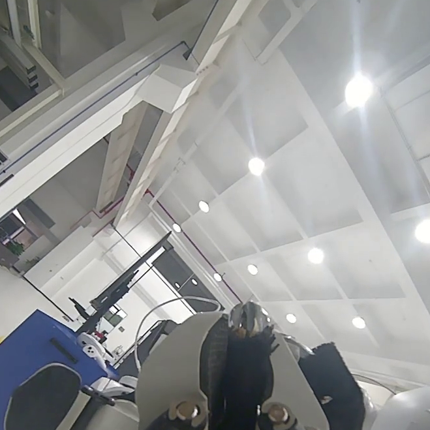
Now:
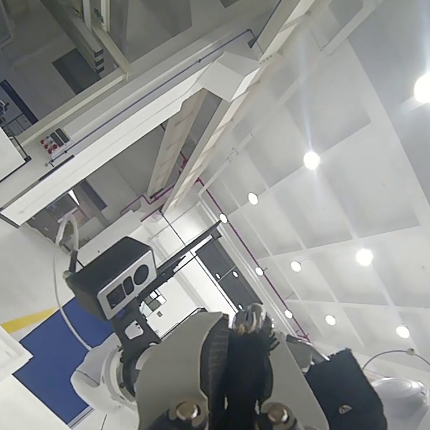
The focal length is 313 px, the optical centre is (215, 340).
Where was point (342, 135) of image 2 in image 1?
[282, 140]
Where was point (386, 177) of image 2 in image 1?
[328, 178]
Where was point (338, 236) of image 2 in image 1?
[289, 237]
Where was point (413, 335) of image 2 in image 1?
[368, 324]
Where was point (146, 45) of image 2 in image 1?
[80, 59]
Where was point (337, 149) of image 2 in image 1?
[280, 154]
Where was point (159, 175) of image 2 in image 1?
[107, 189]
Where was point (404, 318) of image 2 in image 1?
[359, 309]
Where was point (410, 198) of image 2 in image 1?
[351, 196]
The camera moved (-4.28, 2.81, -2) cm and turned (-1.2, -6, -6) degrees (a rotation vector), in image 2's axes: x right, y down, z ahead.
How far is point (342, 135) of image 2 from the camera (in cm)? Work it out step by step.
Match in image 1: (282, 140)
Lens distortion: too large to triangulate
Depth by eye ~ 359.9 cm
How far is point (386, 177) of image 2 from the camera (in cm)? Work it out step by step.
Match in image 1: (328, 178)
Lens distortion: too large to triangulate
Depth by eye ~ 348.5 cm
